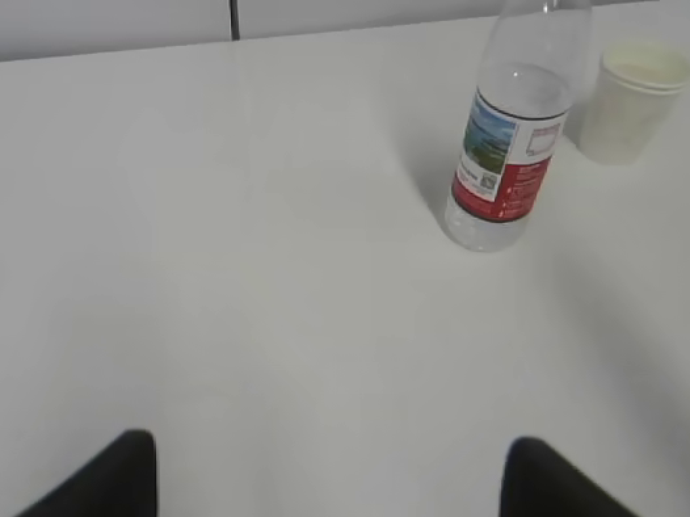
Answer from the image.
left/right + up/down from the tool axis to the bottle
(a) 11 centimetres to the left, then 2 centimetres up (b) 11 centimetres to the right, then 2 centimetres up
b

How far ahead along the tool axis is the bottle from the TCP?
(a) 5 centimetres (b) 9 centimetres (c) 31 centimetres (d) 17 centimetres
c

